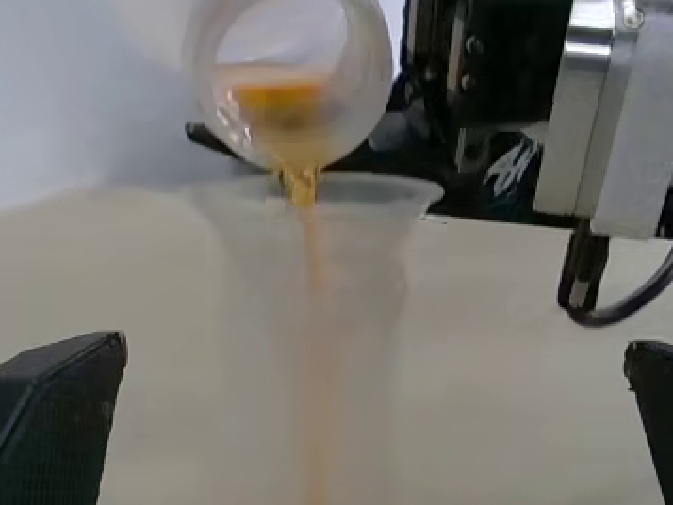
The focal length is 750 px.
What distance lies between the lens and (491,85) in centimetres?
19.6

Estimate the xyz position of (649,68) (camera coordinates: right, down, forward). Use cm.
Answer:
(6.1, -3.6, 14.9)

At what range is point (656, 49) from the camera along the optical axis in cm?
14.8

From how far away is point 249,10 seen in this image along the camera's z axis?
20.4 centimetres

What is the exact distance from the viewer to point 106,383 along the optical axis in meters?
0.095

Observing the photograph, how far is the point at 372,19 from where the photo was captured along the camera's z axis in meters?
0.196

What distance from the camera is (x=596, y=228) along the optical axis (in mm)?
168

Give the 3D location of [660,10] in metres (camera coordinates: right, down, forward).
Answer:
(0.067, -0.050, 0.157)

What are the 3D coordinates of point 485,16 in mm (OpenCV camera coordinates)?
(36, -58, 188)

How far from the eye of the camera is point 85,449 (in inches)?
3.31

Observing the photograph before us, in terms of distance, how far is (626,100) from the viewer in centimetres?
15.2

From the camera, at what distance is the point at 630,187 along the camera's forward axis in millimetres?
161
